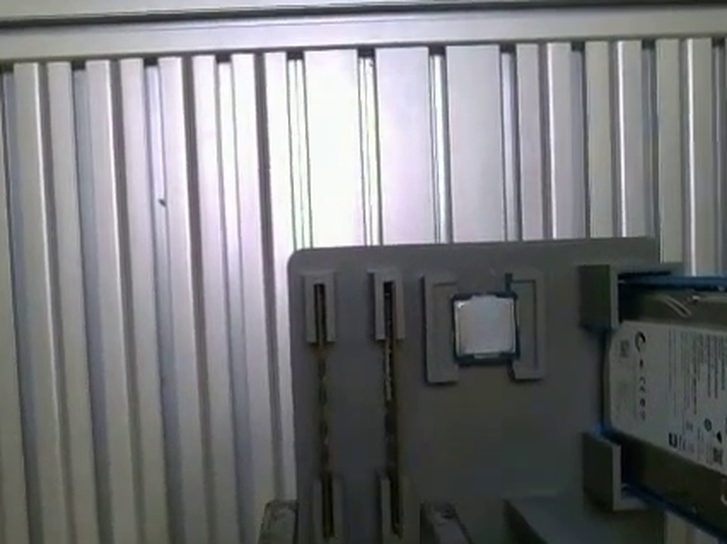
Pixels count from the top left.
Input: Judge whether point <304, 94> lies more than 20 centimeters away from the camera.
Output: yes
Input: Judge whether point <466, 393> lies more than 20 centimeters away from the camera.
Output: yes
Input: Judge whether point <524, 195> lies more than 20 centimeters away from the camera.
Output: yes
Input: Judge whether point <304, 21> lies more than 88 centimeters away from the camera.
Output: no
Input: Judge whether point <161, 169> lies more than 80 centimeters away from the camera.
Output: no
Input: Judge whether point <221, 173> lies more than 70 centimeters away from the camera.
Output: no
